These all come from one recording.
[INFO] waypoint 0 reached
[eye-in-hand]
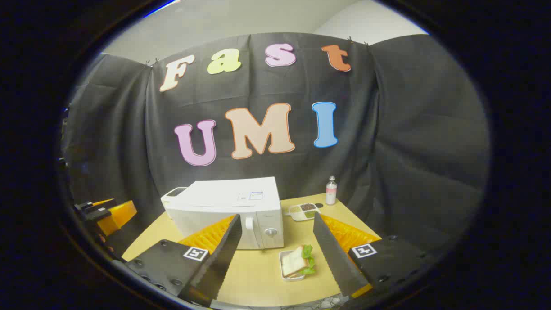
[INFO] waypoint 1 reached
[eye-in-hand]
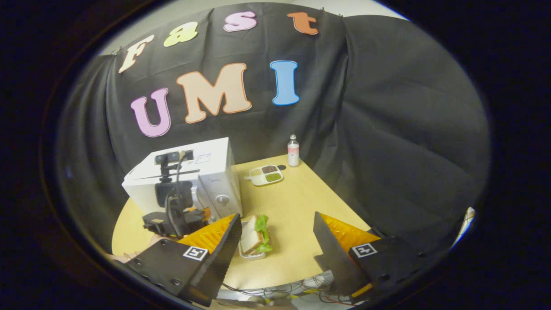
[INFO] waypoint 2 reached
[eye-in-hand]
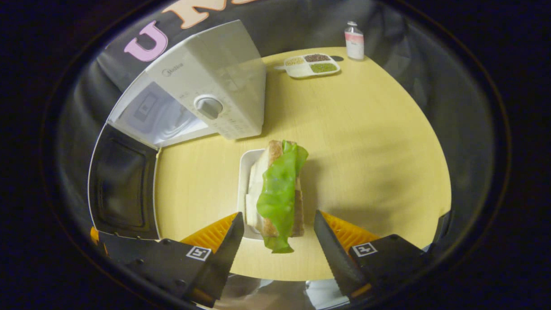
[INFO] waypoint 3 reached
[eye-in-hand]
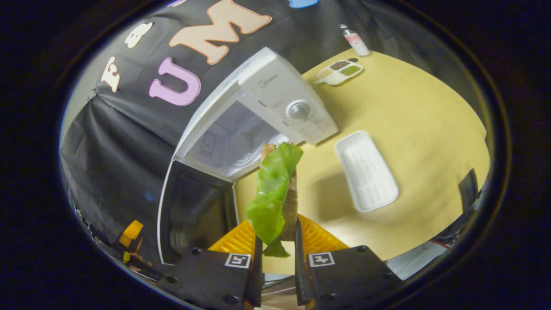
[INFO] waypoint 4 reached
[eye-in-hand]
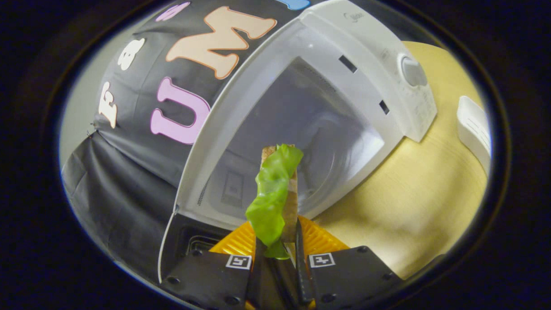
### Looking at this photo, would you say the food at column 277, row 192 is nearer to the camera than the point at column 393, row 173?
Yes.

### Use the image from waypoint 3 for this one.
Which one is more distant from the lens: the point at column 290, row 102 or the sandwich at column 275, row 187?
point at column 290, row 102

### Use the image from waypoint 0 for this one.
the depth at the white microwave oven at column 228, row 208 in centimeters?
42.3

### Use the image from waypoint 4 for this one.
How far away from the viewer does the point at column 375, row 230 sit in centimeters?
14.2

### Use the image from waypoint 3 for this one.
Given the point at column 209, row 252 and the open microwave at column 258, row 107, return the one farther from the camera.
open microwave at column 258, row 107

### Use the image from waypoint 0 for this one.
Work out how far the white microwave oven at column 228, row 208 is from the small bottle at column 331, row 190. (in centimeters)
55.8

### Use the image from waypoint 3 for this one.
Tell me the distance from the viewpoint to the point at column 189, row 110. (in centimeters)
62.5

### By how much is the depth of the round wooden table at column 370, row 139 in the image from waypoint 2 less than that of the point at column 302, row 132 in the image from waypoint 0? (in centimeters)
59.4

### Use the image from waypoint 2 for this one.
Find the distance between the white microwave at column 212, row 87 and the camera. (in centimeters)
14.8

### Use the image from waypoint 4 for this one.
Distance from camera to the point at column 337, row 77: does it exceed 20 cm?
No.

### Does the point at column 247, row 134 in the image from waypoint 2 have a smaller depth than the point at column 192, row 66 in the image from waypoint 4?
Yes.

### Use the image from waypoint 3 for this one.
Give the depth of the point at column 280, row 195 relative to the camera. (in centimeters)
9.8

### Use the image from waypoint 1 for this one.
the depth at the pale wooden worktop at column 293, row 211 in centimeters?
49.2

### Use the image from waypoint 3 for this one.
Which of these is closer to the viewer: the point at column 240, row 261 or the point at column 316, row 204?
point at column 240, row 261

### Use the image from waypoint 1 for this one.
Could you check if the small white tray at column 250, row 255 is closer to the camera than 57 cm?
Yes.

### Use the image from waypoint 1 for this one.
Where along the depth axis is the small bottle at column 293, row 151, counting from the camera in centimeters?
73.5

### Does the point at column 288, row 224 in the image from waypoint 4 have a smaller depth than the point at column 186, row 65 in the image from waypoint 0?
Yes.

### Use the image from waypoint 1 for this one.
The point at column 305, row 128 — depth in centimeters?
85.9

